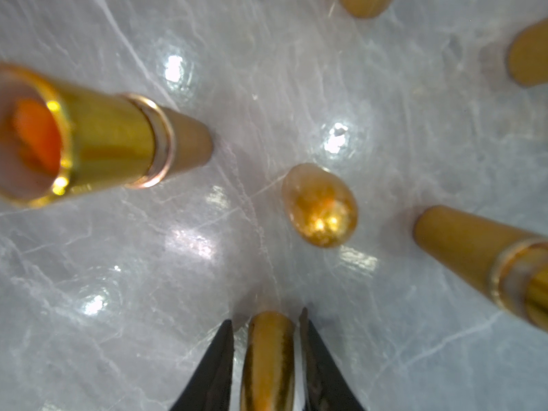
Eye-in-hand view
From the surface at (244,334) to the surface at (427,355) it is 7.9 cm.
The surface at (53,367) appears at a camera distance of 10.7 cm.
Measured in 3D, the distance from the surface at (510,216) to the surface at (388,58) is 7.1 cm.
Measured from the camera, the surface at (388,58) is 7.8 cm away.
